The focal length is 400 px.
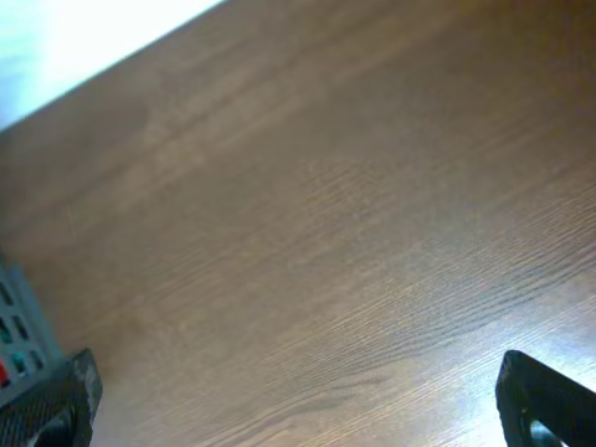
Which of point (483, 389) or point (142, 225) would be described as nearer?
point (483, 389)

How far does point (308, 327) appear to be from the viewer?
38.9cm

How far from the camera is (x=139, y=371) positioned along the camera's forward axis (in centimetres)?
40.3

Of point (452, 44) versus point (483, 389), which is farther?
point (452, 44)

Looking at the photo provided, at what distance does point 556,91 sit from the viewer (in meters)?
0.38

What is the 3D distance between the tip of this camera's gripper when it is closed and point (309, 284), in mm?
299

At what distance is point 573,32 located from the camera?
387 mm

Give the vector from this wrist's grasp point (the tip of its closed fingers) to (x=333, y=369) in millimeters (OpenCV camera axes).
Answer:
(34, 104, 288)

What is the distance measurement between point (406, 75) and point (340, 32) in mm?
81

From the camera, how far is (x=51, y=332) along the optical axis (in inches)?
16.38

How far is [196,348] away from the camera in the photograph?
39.9 cm

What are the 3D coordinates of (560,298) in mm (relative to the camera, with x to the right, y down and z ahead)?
(241, 69, 367)

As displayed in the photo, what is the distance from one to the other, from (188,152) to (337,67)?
0.577ft

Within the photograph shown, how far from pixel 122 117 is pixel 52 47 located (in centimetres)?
8.6

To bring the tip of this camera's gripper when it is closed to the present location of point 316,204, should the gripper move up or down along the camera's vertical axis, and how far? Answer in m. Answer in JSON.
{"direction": "up", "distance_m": 0.054}

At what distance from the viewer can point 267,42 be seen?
419mm

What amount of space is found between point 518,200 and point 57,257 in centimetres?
46.8

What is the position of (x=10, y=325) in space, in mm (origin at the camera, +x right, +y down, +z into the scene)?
(-269, 96, 374)

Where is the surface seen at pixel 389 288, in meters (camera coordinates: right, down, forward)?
(0.087, 0.062, 0.384)

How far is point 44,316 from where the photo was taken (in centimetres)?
41.9

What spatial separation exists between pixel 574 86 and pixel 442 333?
0.881ft

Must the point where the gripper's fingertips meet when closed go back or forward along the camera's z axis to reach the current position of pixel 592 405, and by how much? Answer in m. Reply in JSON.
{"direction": "back", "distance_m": 0.028}

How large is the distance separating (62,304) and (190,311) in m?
0.14

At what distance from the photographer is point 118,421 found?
40.1 cm
